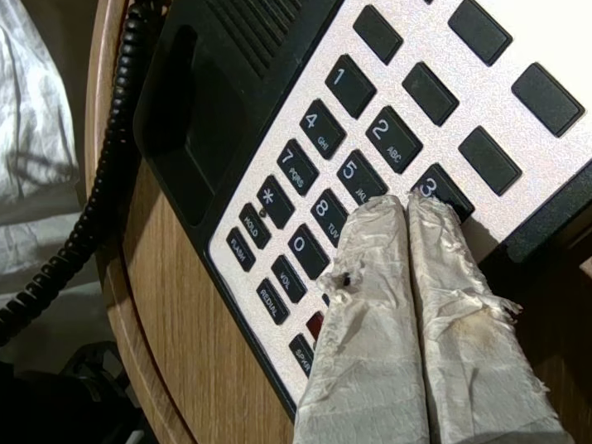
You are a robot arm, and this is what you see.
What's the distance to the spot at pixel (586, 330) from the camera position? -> about 14.2 centimeters
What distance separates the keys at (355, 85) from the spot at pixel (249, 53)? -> about 5.3 centimeters
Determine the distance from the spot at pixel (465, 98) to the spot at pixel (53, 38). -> about 37.7 centimeters
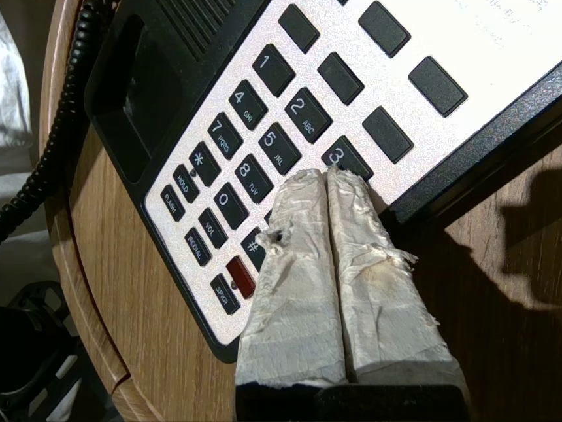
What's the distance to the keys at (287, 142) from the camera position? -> about 13.6 centimeters
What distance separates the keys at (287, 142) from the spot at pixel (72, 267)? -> about 20.1 centimeters
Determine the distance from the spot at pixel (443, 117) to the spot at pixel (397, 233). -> about 3.3 centimeters
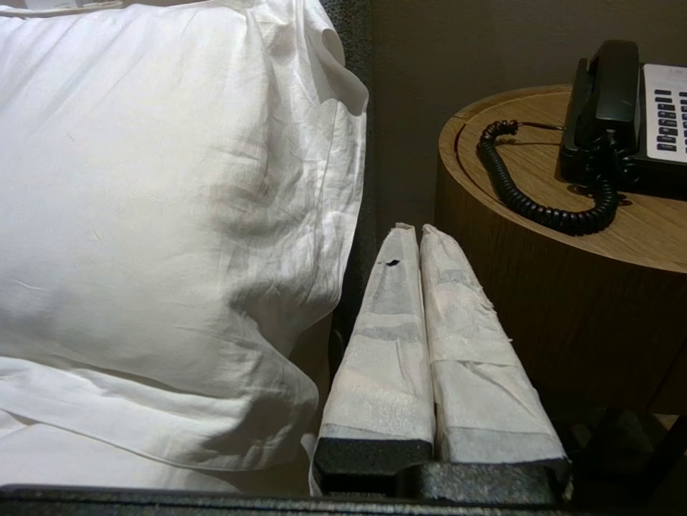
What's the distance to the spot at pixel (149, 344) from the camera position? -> about 27.8 centimeters
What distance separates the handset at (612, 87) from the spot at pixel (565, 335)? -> about 23.7 centimeters
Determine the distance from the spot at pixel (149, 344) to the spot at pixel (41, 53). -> about 28.7 centimeters
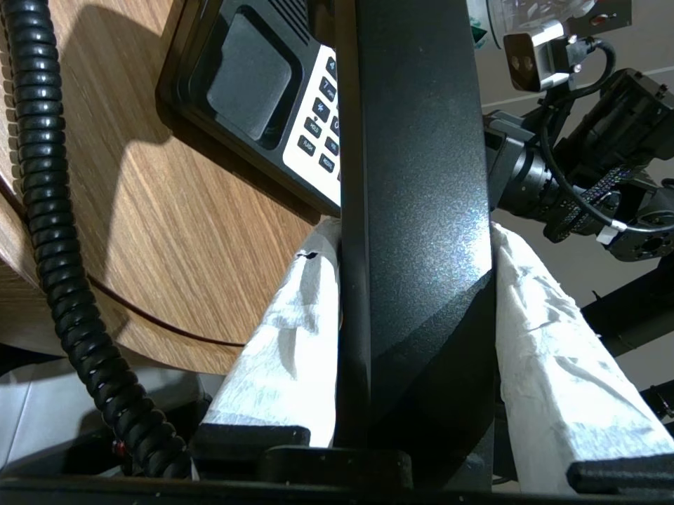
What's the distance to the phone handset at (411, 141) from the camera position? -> about 9.7 centimeters
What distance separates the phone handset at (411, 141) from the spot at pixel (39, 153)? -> about 15.7 centimeters
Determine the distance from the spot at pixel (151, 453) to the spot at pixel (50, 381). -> about 53.1 centimeters
